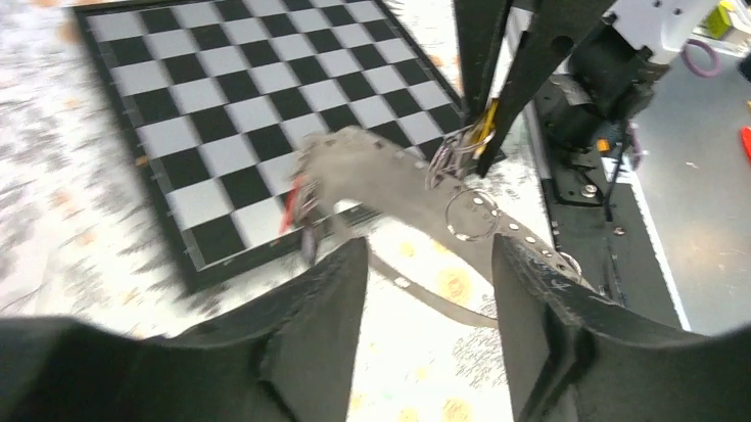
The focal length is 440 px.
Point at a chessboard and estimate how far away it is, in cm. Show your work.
Position in the image: (239, 68)
Edges: (132, 151), (408, 33)
Apparent size = sqrt((408 - 132)^2 + (151 - 33)^2) = 300 px
Actual size: about 31.4 cm
Distance = focal length * actual size / apparent size = 440 * 31.4 / 300 = 46.1 cm
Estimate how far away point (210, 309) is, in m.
0.325
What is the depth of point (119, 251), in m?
0.327
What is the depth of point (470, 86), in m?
0.166
